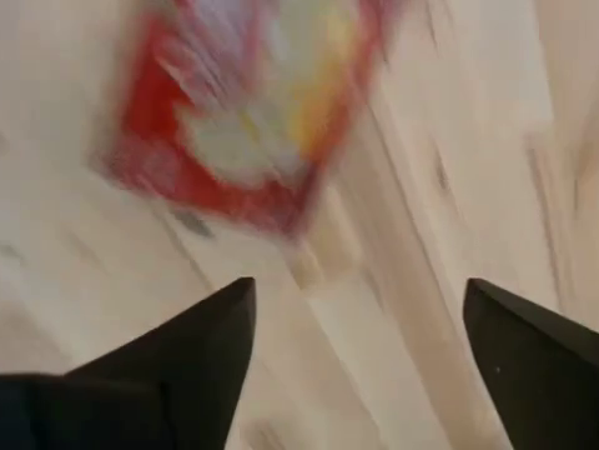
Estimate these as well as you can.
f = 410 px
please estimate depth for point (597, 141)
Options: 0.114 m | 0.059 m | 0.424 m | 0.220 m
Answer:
0.220 m
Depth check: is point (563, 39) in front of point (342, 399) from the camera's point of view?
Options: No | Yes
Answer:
Yes
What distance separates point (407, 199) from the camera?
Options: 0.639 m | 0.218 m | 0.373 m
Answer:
0.218 m
